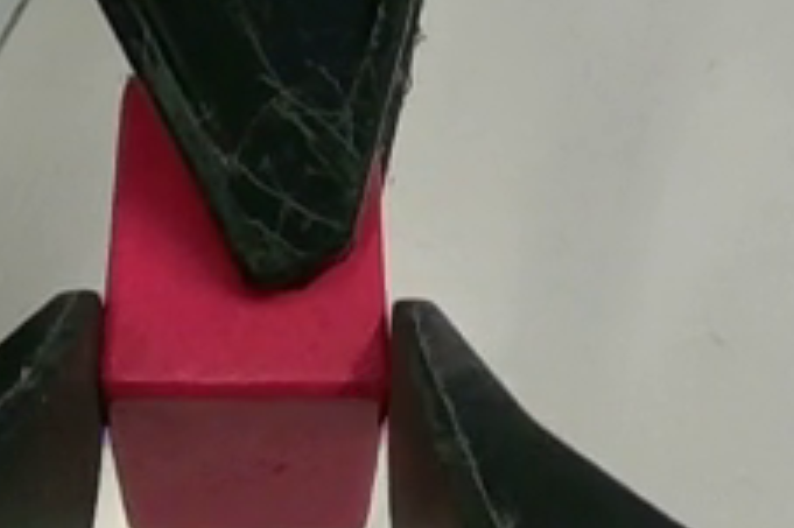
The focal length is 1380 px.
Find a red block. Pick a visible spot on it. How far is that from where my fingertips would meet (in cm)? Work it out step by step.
Where the fingertips would meet: pixel (242, 331), depth ≈ 14.9 cm
Red block: pixel (246, 393), depth ≈ 14.1 cm
Ahead = object depth - fingertip depth = 14.1 - 14.9 = -0.8 cm
Right of the fingertips ≈ 0.1 cm
Down from the fingertips ≈ 0.5 cm
Straight-line distance = √(ahead² + right² + down²) = √((-0.8)² + 0.1² + 0.5²) = 0.9 cm
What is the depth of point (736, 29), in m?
0.558
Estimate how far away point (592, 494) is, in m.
0.091
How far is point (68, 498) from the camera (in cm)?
12.2
